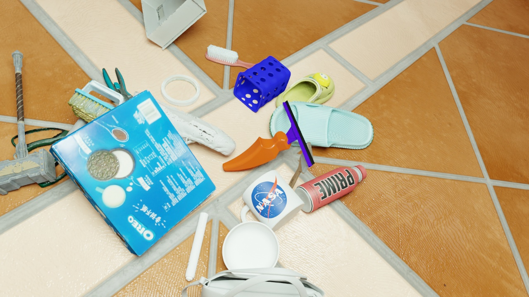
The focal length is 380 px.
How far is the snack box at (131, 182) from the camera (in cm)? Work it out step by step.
Opposite edges: (94, 118), (177, 223)
Actual span ~ 24.5 cm
Span in pixels = sqrt((177 - 94)**2 + (223 - 118)**2) = 134 px
Depth = focal length * actual span / span in pixels = 380 * 24.5 / 134 = 69.5 cm
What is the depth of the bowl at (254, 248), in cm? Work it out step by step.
Opposite edges: (222, 247), (279, 247)
Actual span ~ 10.6 cm
Span in pixels = 279 - 222 = 57 px
Depth = focal length * actual span / span in pixels = 380 * 10.6 / 57 = 70.7 cm
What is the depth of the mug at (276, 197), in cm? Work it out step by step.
Opposite edges: (242, 221), (286, 182)
Actual span ~ 11.9 cm
Span in pixels = sqrt((286 - 242)**2 + (221 - 182)**2) = 59 px
Depth = focal length * actual span / span in pixels = 380 * 11.9 / 59 = 76.6 cm
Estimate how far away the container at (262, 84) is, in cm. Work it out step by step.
Opposite edges: (238, 99), (283, 64)
Actual span ~ 14.2 cm
Span in pixels = sqrt((283 - 238)**2 + (99 - 64)**2) = 57 px
Depth = focal length * actual span / span in pixels = 380 * 14.2 / 57 = 94.7 cm
